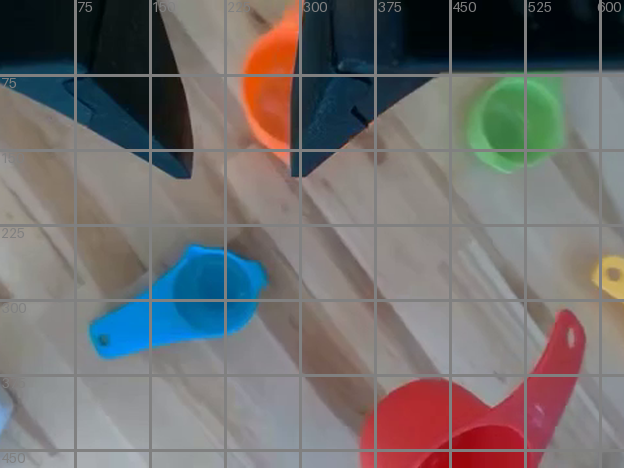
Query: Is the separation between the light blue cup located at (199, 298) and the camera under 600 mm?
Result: yes
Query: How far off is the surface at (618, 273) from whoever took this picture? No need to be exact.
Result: around 346 mm
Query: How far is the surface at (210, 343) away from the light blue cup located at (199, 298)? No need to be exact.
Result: around 38 mm
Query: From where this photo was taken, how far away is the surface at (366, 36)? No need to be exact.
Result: around 42 mm
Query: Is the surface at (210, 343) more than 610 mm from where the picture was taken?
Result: no
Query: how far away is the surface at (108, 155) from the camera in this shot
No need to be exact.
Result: around 308 mm
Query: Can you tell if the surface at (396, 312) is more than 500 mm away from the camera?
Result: no
